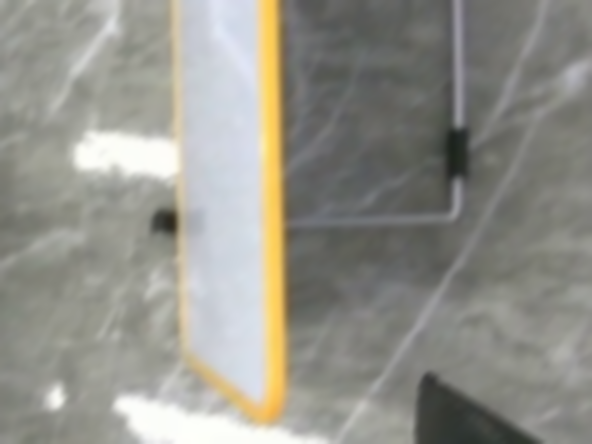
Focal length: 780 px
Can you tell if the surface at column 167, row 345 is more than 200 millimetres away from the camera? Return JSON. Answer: {"estimate": true}
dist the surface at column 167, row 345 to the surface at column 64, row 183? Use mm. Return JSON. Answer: {"estimate_mm": 122}
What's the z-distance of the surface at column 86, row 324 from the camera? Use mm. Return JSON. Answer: {"estimate_mm": 478}
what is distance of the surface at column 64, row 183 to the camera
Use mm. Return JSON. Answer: {"estimate_mm": 485}
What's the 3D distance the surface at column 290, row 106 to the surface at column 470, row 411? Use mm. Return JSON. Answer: {"estimate_mm": 343}
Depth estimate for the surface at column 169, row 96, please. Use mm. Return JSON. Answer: {"estimate_mm": 469}
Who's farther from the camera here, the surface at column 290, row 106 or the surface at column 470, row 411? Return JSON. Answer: {"estimate": "surface at column 290, row 106"}
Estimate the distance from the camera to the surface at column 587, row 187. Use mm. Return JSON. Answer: {"estimate_mm": 409}
